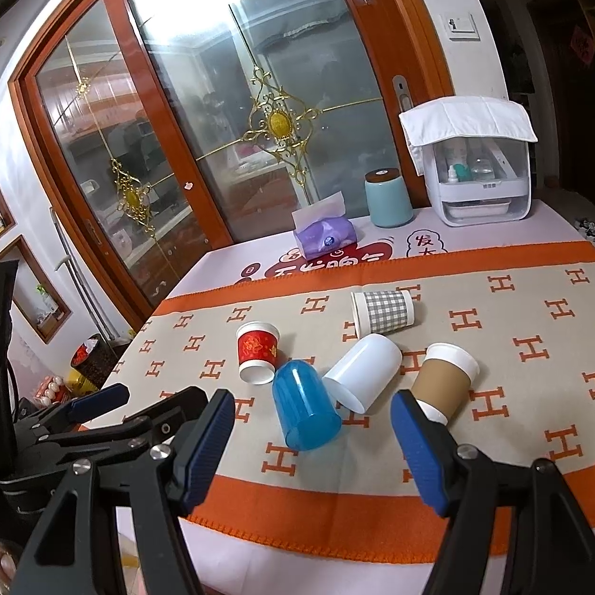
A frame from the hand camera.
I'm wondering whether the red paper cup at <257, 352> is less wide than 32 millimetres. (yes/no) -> No.
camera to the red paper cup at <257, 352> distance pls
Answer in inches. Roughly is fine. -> 17
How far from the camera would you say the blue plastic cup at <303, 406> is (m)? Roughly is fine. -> 0.31
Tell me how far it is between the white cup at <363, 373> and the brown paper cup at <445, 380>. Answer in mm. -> 99
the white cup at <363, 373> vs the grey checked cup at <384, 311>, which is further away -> grey checked cup
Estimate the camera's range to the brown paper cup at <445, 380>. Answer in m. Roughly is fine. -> 0.28
